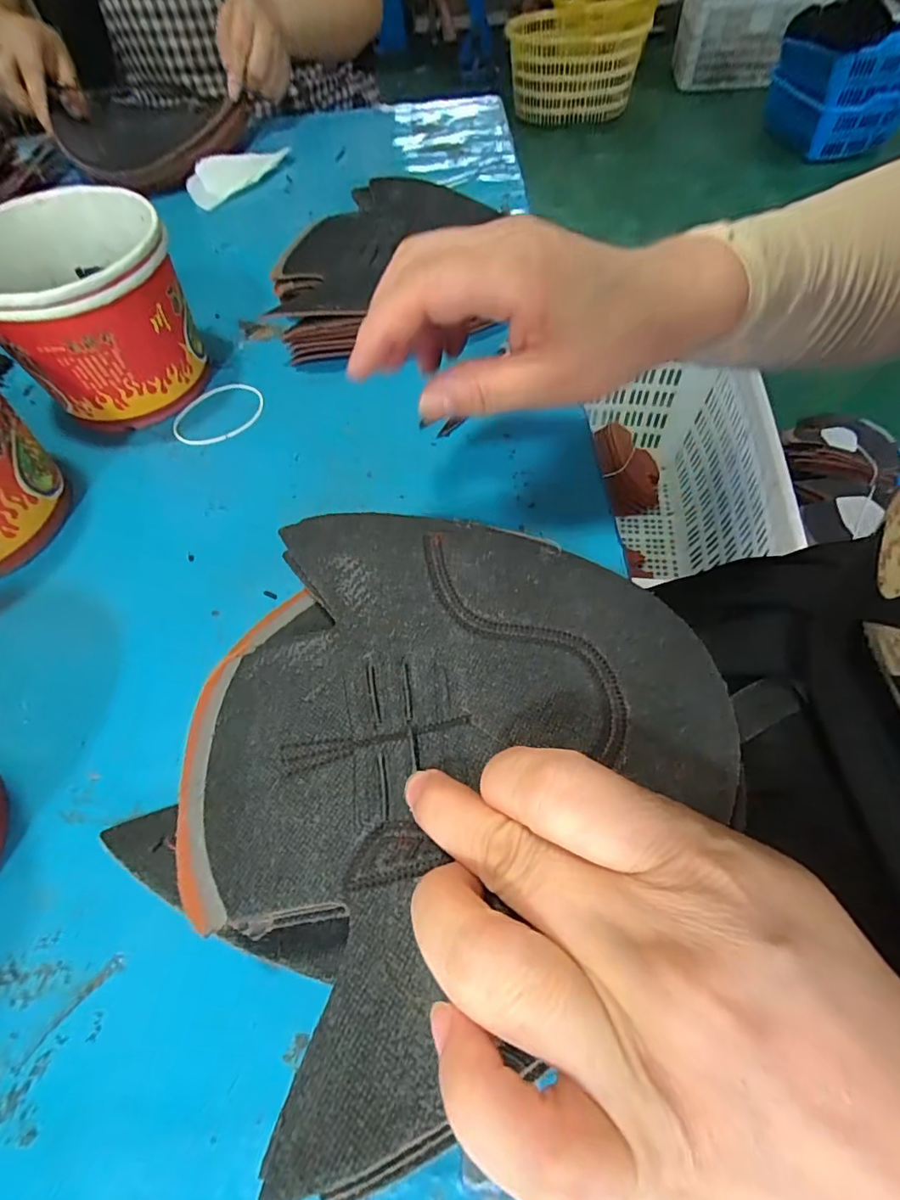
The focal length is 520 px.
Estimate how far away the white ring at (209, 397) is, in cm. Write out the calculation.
Edge pixels: (172, 431), (263, 396)
Physical size ≈ 6.3 cm
Apparent size = √((263 - 172)² + (431 - 396)²) = 97 px
Distance = focal length · physical size / apparent size = 520 · 6.3 / 97 = 33.8 cm
